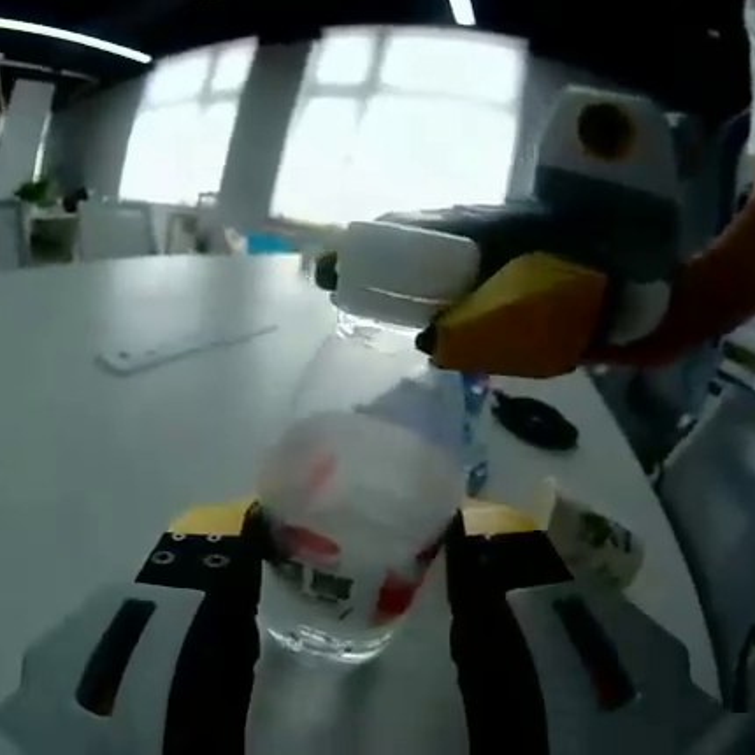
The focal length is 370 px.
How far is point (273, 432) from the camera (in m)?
0.307
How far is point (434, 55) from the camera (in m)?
2.136
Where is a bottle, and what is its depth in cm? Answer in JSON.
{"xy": [362, 483], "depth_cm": 8.3}
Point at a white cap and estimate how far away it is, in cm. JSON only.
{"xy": [401, 273], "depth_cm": 7.8}
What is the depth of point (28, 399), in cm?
24.0
